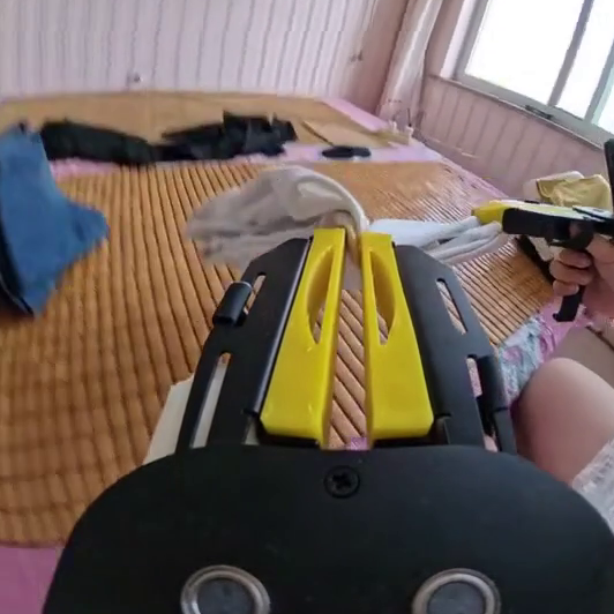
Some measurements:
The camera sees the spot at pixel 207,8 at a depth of 139 cm.
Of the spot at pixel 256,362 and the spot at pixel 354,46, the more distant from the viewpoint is the spot at pixel 354,46.
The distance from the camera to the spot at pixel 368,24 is 184 cm.
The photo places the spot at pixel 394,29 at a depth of 192 cm.
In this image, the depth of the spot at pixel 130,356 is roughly 52 cm.
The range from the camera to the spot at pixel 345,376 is 55 cm.
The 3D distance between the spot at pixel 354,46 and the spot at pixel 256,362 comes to 276 cm.
